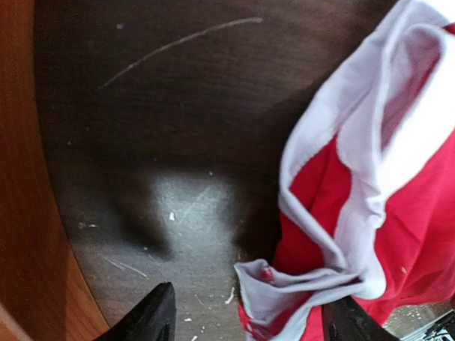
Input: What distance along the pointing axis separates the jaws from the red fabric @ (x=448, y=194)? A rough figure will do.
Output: About 3 centimetres.
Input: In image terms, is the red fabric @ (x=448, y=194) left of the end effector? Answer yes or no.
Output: no
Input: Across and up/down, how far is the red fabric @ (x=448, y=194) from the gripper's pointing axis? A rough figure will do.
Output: Right 11 centimetres; up 3 centimetres.
